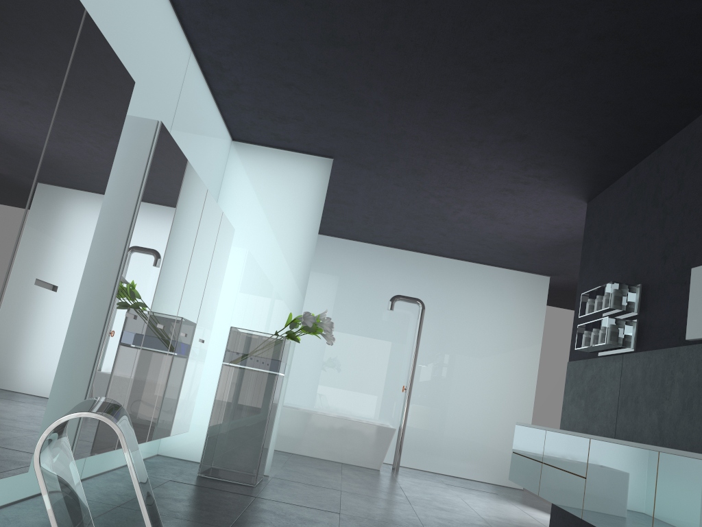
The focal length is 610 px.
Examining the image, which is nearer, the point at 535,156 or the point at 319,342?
the point at 535,156

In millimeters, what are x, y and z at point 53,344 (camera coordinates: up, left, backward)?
(-347, 1537, -3136)

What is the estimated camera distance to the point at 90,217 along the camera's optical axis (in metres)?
3.29

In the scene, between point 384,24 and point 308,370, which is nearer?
point 384,24

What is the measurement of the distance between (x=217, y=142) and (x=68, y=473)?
5324 millimetres

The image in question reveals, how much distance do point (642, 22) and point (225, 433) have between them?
4.96 m

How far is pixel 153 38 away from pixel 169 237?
153 cm

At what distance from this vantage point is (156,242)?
172 inches

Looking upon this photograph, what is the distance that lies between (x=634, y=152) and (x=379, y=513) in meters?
4.23

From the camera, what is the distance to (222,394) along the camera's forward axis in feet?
20.0

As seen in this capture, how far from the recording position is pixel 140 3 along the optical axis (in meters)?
4.31

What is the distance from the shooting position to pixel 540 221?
8263 millimetres

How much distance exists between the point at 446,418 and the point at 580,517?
6.55 m

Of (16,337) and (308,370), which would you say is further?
(308,370)

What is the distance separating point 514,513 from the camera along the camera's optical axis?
7.47 metres

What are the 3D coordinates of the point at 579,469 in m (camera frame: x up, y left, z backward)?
(-1.34, -1.60, -4.25)

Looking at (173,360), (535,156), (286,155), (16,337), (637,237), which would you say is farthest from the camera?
(286,155)

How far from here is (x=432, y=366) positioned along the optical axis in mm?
10756

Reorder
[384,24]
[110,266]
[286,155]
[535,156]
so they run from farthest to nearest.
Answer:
[286,155]
[535,156]
[384,24]
[110,266]

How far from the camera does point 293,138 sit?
278 inches

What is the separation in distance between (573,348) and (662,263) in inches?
77.4

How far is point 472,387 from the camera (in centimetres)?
1069

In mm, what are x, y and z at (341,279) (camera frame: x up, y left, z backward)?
(-52, 168, -11030)
